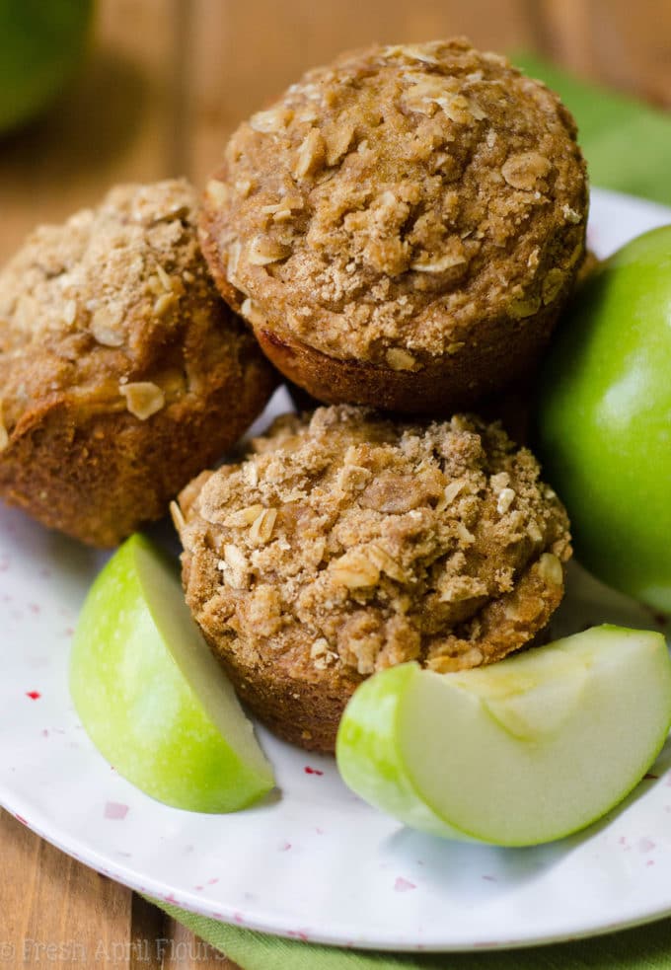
the apple slice located at <161, 691>_width: 2.8 cm
the muffin located at <365, 557> longest visible dimension: 7.2 cm
